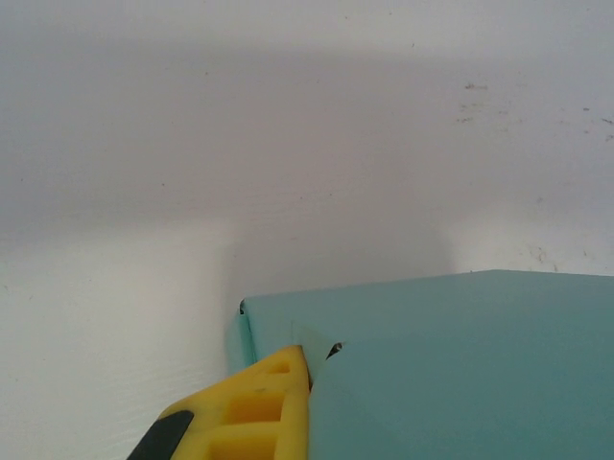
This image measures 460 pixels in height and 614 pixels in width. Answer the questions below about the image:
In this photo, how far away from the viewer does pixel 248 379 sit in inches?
2.92

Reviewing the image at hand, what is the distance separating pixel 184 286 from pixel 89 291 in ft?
0.142

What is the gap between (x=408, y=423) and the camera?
60 millimetres

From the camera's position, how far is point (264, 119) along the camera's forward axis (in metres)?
0.223

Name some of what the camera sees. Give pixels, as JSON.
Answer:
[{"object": "paper box", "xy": [460, 364]}]

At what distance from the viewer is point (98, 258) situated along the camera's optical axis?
18.0 centimetres

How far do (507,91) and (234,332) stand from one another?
0.900 feet

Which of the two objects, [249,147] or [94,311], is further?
[249,147]

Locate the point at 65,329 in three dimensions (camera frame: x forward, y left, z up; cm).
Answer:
(17.1, 10.9, -4.5)

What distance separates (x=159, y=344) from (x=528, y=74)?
33.8 centimetres

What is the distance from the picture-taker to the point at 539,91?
308 mm

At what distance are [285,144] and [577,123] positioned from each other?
262 millimetres

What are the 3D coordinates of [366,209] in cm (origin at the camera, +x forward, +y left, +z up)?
(23.4, -3.9, 1.3)

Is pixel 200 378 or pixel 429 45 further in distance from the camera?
pixel 429 45

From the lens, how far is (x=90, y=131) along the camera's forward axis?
0.190 metres

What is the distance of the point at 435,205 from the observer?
25.1cm

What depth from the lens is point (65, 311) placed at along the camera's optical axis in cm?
17.2
